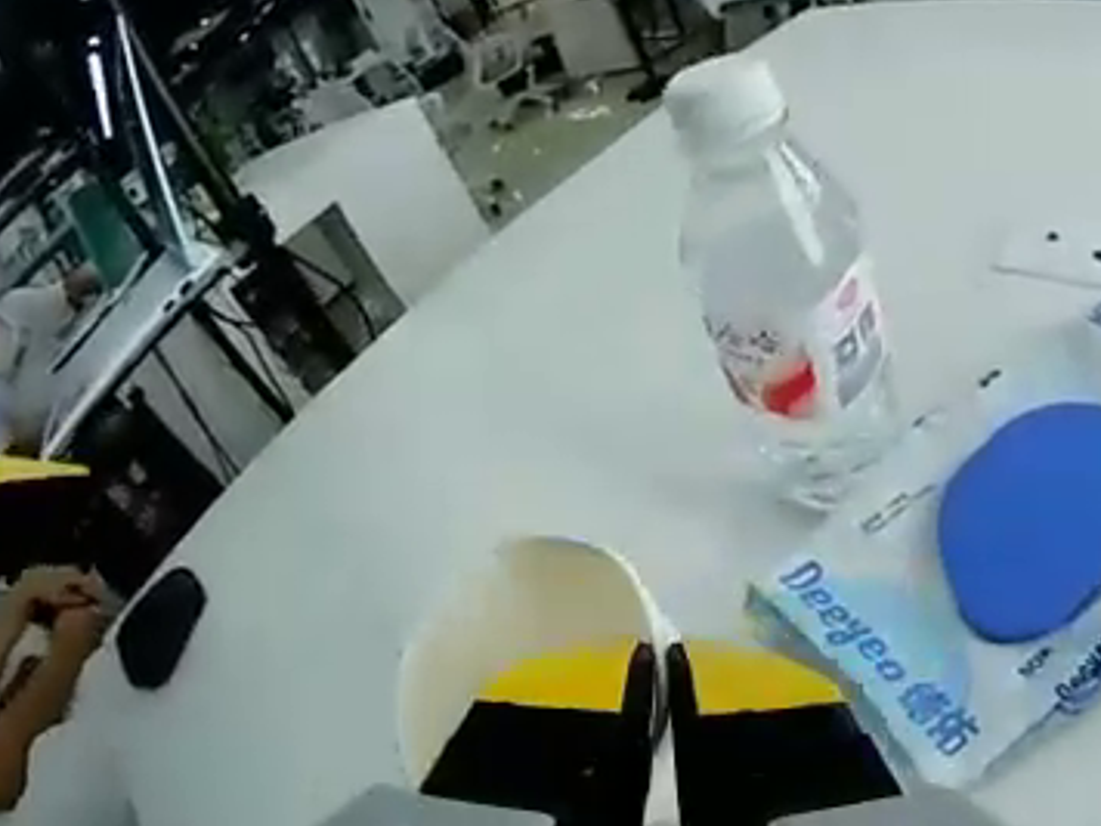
Query: Estimate the distance from the camera to the paper cup.
A: 0.232 m B: 0.594 m C: 0.145 m D: 0.372 m
Result: C
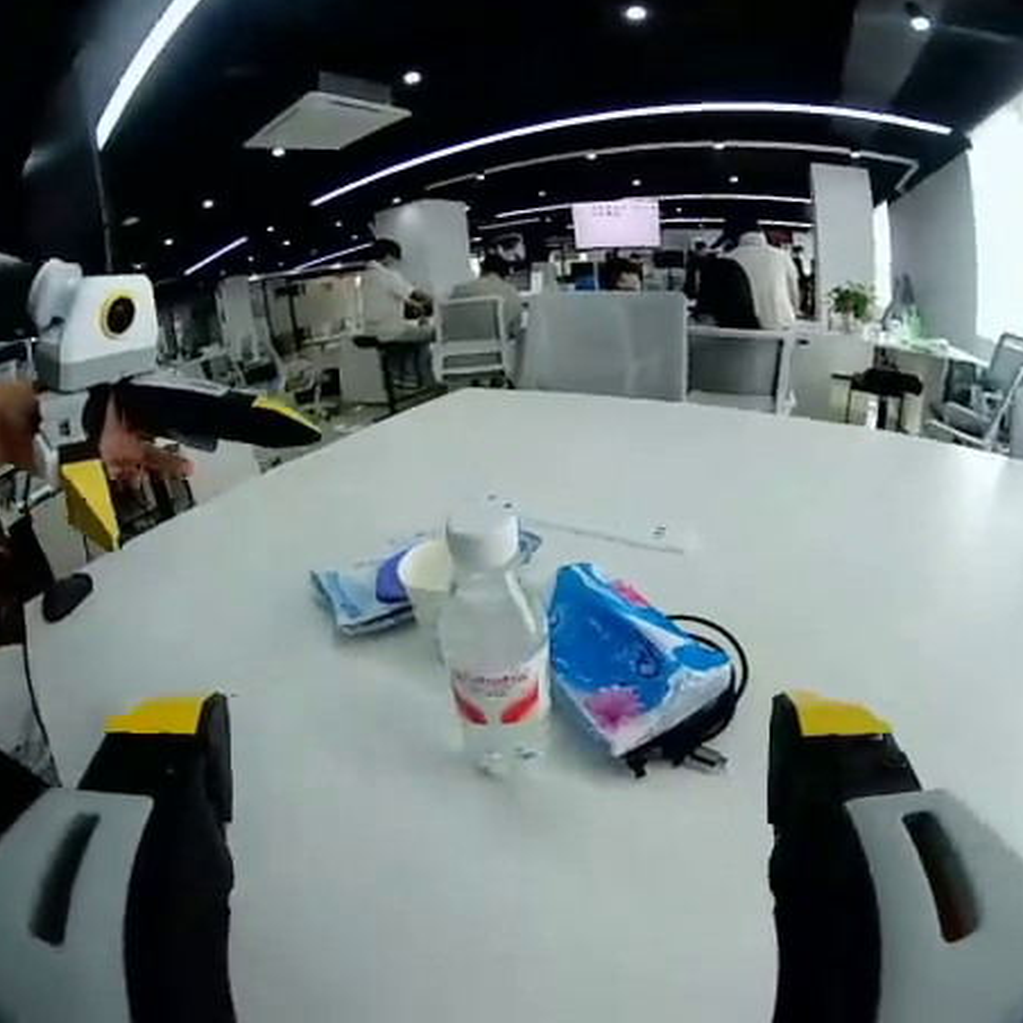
Query: Estimate the distance from the camera to the blue wet-wipe pack at [632, 673].
A: 0.146 m B: 0.279 m
Result: B
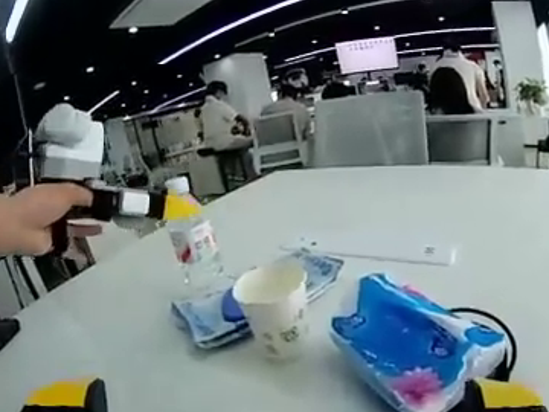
Query: Estimate the distance from the camera to the paper cup.
A: 0.561 m B: 0.155 m C: 0.295 m D: 0.082 m
Result: C
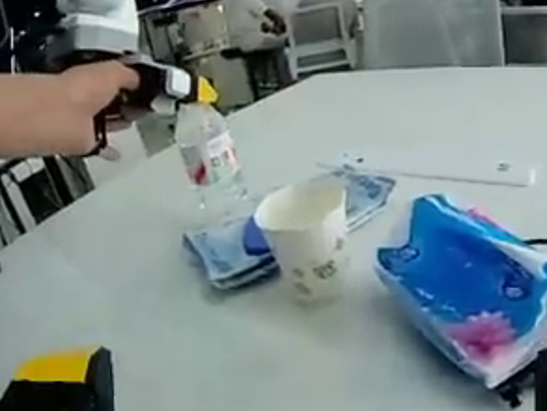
Query: Estimate the distance from the camera to the blue tissue pack at [491, 297].
A: 0.454 m B: 0.215 m
Result: B
